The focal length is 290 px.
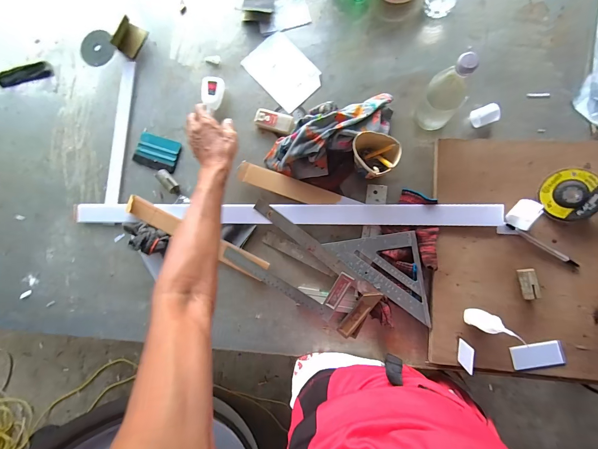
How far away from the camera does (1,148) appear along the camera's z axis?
70.3cm

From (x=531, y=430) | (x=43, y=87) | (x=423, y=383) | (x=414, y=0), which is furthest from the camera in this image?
(x=531, y=430)

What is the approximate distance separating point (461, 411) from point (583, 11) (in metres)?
0.755

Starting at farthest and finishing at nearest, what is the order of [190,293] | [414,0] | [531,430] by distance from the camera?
[531,430] → [414,0] → [190,293]

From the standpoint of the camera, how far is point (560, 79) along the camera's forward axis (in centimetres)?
55.9

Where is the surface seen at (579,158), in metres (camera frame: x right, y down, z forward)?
(0.514, -0.121, 0.529)

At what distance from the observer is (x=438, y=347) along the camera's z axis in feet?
1.731

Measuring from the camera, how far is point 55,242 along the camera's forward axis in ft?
2.286

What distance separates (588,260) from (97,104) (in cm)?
105.2

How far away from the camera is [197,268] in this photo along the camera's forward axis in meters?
0.371

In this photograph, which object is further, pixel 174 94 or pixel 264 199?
pixel 174 94

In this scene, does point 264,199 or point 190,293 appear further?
point 264,199

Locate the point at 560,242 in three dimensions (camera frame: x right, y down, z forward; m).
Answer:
(0.473, 0.033, 0.522)

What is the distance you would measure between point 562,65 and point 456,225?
14.85 inches

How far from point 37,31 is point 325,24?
71.1cm

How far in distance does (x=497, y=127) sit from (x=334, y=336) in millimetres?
519

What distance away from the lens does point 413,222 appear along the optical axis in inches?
21.51

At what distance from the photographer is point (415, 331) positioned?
54.9cm

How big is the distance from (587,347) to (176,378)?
65.5 cm

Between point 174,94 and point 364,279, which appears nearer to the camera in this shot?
point 364,279

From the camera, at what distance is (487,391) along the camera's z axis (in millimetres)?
1216

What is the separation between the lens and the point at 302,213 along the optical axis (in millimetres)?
576

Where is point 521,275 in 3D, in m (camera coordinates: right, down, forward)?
(0.393, 0.090, 0.510)
